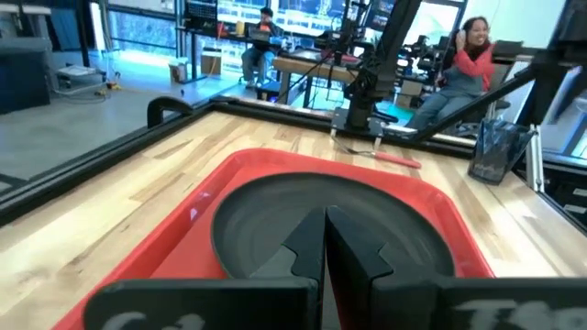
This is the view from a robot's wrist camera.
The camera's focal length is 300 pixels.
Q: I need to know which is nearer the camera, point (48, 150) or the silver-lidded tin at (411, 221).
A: No silver-lidded tin in view
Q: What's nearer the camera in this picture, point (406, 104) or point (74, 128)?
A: point (74, 128)
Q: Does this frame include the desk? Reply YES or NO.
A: YES
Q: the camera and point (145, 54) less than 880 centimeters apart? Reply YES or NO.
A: YES
